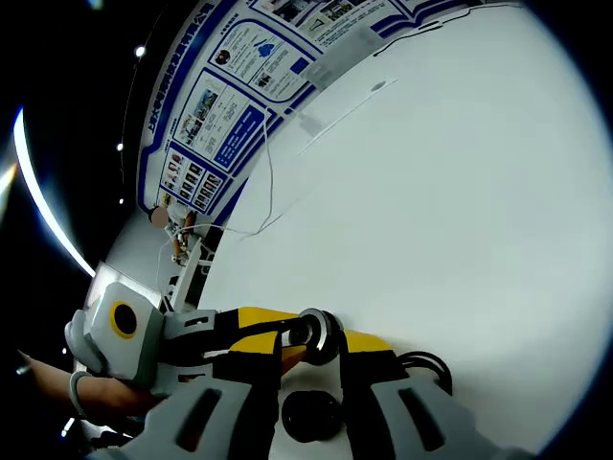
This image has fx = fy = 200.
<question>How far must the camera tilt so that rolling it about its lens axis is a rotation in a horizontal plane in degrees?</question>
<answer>62 deg</answer>
